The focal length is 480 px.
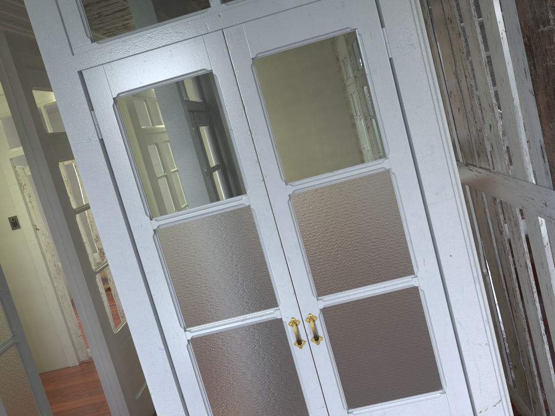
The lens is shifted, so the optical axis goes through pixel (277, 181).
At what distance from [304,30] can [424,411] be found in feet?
4.68

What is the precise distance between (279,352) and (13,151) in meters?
3.94

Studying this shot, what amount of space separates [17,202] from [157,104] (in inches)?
147

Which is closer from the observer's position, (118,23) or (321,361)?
(118,23)

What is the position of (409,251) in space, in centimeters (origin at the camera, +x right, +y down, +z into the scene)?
(47, 25, 169)

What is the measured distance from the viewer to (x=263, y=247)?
1717mm

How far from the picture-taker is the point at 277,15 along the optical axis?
160cm

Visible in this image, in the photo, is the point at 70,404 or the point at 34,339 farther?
the point at 34,339

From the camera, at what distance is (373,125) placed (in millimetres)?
1642

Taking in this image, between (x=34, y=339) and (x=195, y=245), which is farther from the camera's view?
(x=34, y=339)

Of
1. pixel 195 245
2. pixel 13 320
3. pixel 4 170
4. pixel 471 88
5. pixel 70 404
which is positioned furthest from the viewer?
pixel 4 170

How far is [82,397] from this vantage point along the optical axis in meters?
4.15

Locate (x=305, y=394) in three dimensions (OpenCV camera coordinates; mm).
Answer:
(106, 792, 1780)

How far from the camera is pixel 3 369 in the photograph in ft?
7.17

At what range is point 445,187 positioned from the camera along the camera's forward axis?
1629 mm

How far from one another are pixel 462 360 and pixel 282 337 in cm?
66

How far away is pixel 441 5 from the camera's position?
7.02 feet

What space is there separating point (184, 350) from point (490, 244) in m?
1.52

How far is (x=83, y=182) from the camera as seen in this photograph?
1716mm

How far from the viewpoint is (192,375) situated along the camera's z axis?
1.79m

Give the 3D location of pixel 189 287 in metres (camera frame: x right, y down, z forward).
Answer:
(-0.32, 0.39, 1.76)

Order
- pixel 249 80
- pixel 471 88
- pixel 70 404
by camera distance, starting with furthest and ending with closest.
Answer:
pixel 70 404
pixel 471 88
pixel 249 80

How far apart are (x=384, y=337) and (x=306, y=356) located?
29cm
